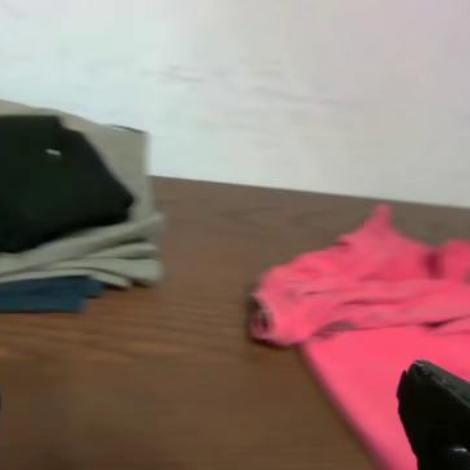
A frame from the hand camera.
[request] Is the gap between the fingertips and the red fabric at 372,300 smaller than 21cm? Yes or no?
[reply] no
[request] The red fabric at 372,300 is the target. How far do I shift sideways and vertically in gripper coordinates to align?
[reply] right 17.6cm, down 17.8cm
